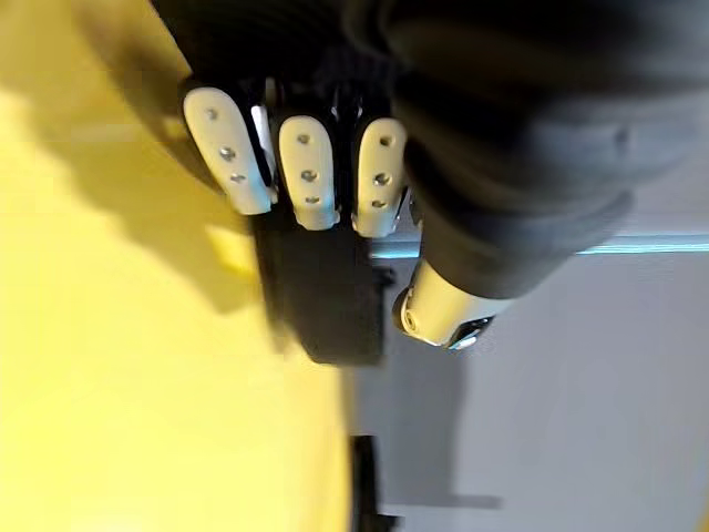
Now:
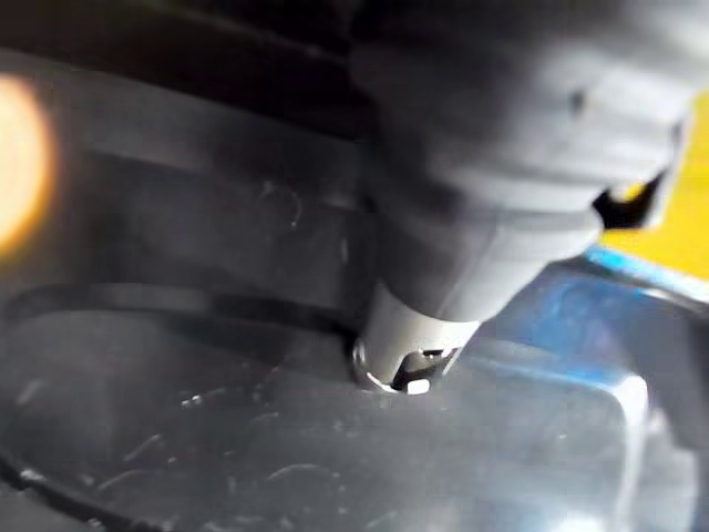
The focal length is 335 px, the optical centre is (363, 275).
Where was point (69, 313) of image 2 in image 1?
out of view
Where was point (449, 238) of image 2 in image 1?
moved
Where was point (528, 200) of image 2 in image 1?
moved
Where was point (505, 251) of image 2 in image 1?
moved
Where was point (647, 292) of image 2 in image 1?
out of view
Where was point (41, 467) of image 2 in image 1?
out of view
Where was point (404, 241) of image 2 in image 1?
moved
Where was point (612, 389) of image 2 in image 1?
out of view
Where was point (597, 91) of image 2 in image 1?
moved
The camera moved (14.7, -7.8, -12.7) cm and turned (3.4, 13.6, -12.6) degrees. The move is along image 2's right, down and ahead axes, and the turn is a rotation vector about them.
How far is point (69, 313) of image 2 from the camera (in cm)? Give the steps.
Match in image 1: out of view, so can't triangulate
Depth ≈ 11.7 cm
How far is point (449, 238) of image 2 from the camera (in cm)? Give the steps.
Match in image 1: it moved, so can't triangulate
Depth ≈ 6.2 cm
